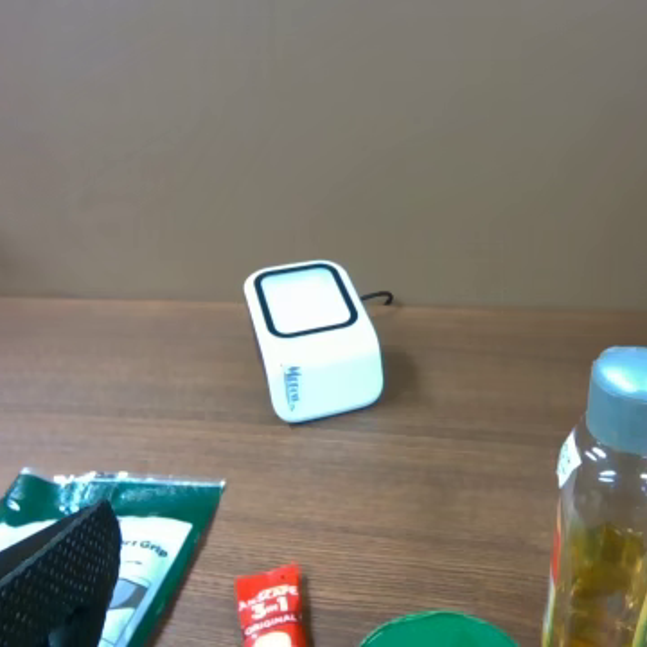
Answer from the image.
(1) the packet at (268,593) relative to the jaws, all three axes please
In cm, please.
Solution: 6.8 centimetres to the left, 17.6 centimetres down, 13.8 centimetres forward
